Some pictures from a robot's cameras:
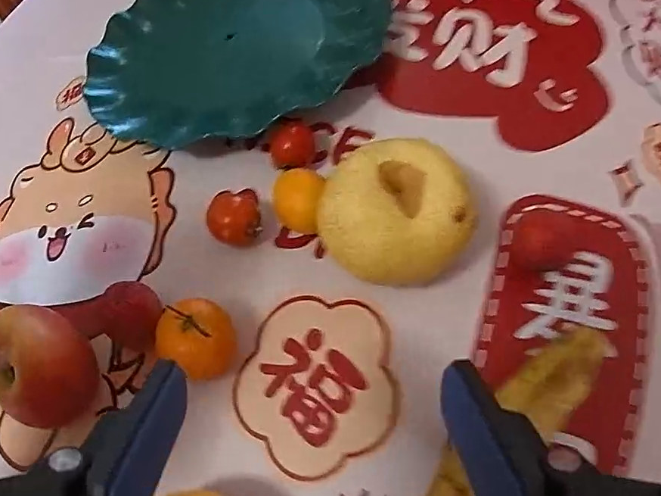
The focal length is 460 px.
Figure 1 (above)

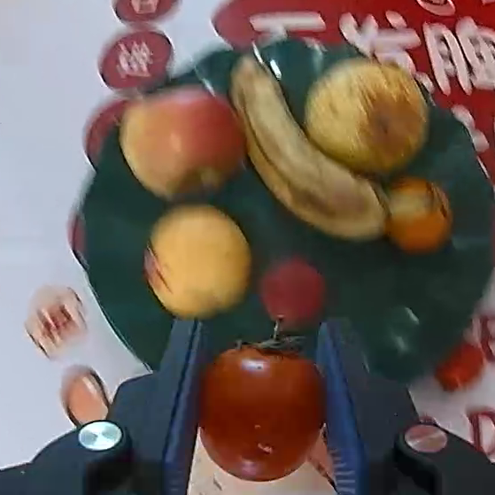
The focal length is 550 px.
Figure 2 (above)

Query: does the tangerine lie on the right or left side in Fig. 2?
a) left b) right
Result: b) right
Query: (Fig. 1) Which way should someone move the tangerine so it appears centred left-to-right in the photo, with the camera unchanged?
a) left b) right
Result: b) right
